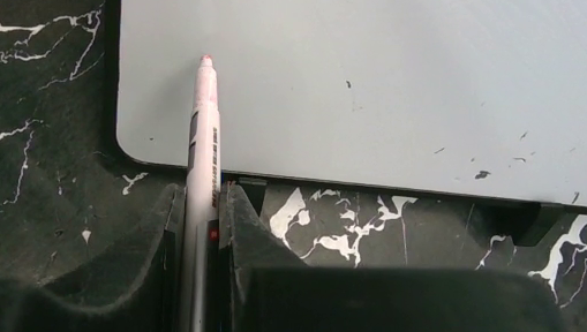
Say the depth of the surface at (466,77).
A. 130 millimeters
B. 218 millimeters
B.
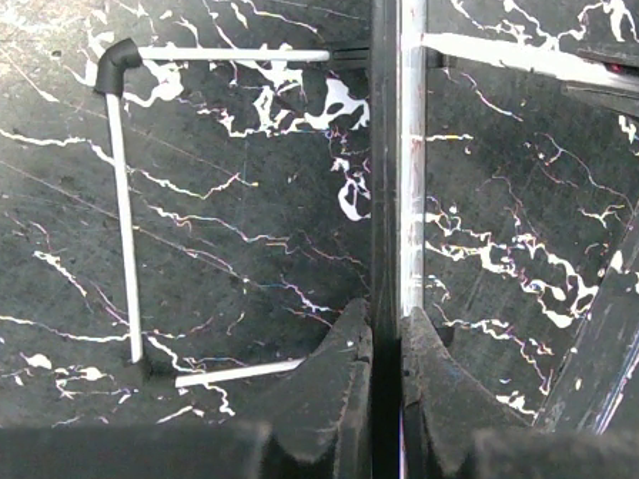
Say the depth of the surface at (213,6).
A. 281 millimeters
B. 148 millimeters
A.
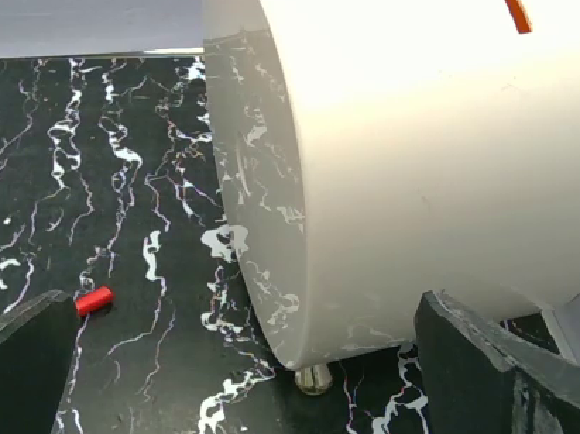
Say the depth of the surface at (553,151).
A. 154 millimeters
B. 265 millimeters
B.
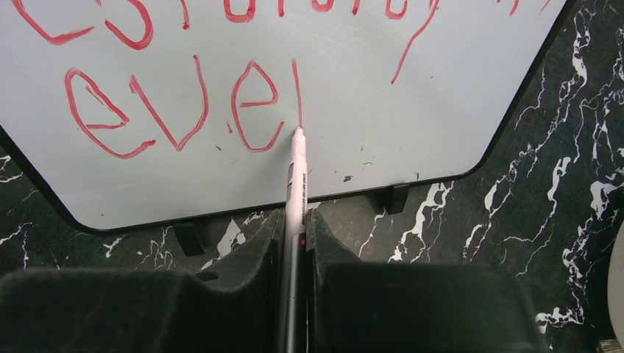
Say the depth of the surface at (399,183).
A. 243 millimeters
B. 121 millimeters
A.
